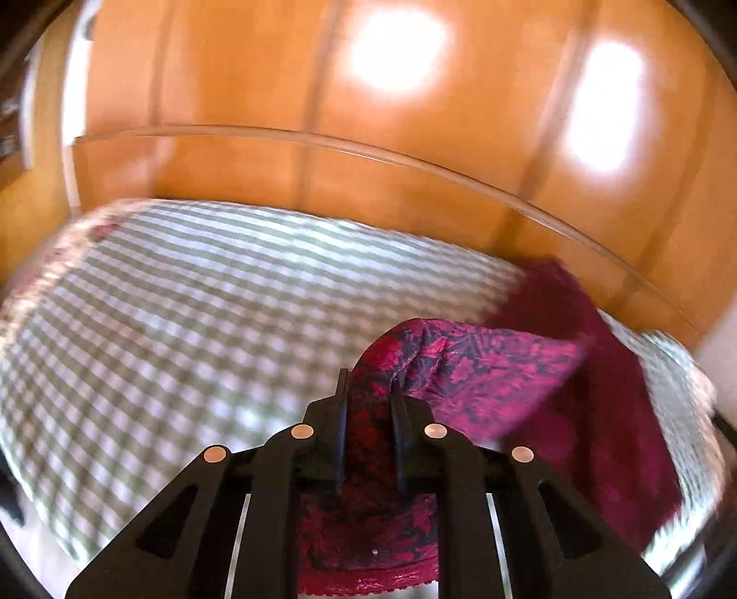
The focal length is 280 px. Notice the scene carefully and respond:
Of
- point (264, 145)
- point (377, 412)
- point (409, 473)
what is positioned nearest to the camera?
point (409, 473)

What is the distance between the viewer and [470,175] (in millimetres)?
431

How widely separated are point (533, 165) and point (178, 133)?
2.308 ft

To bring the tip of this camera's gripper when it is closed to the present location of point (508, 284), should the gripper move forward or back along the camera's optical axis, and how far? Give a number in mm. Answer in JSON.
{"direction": "forward", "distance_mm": 277}

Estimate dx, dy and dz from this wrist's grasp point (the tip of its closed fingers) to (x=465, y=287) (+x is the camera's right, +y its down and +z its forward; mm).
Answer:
(135, -66, 244)

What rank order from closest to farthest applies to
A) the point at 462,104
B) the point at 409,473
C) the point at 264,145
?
the point at 409,473
the point at 462,104
the point at 264,145

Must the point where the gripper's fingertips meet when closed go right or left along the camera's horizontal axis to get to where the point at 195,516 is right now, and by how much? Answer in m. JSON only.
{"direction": "left", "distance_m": 0.037}

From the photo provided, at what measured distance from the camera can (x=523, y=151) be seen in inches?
15.03

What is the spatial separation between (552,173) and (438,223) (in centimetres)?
24.7

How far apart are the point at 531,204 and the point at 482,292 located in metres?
0.233

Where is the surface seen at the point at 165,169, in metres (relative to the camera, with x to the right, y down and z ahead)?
(-0.460, -0.321, 0.469)

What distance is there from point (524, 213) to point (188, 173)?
69.4 centimetres

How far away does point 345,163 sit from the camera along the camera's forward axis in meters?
0.450

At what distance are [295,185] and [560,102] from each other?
51.6 centimetres

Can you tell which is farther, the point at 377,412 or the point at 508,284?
the point at 508,284

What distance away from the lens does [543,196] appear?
1.388 feet

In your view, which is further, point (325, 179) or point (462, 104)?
point (325, 179)

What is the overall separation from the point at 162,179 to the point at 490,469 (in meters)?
0.746

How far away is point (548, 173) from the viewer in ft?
1.291

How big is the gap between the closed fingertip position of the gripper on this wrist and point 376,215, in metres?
0.430

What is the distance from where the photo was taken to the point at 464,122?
14.71 inches

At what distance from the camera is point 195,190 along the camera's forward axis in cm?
50.0

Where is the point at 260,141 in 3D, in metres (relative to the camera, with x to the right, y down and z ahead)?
(-0.196, -0.311, 0.432)

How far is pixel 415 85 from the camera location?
1.133 feet

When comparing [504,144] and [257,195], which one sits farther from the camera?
[257,195]

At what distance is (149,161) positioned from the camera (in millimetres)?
453

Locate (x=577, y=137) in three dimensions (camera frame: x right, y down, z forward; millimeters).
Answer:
(376, -309, 331)
